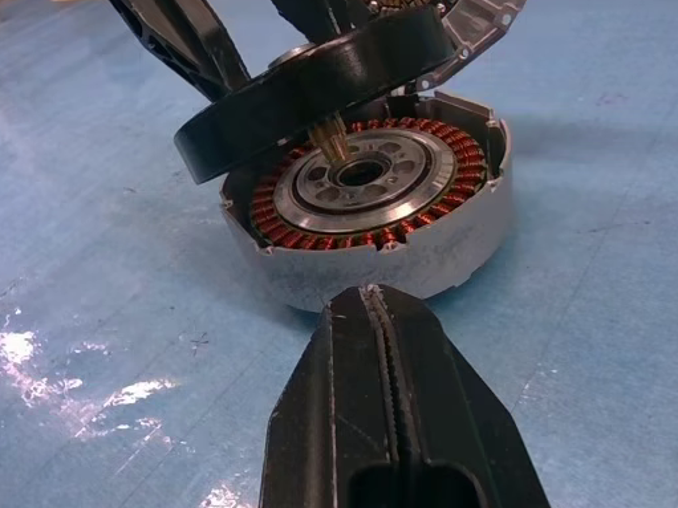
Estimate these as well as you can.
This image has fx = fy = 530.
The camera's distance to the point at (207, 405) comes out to 0.156 m.
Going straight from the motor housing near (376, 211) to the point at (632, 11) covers 0.228 m.
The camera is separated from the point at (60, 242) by 0.251 m.
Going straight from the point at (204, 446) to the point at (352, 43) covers 0.113 m.
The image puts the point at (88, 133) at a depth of 0.353 m.
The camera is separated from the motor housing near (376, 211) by 0.159 m.
